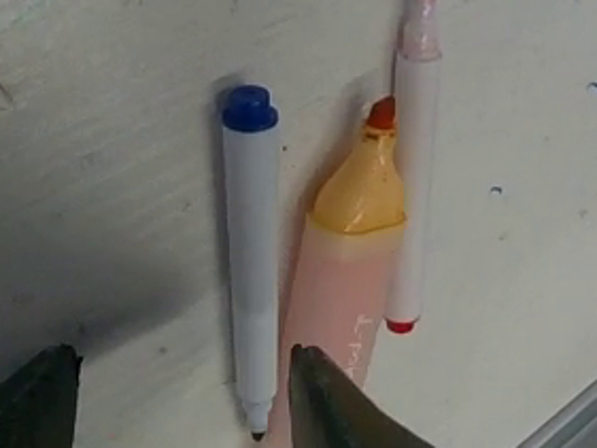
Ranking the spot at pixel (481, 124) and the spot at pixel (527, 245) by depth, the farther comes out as the spot at pixel (527, 245).
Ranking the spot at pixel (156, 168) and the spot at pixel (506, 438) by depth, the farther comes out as the spot at pixel (506, 438).
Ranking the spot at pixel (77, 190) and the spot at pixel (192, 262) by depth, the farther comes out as the spot at pixel (192, 262).
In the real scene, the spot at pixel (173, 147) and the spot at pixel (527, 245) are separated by 5 inches, point to point.
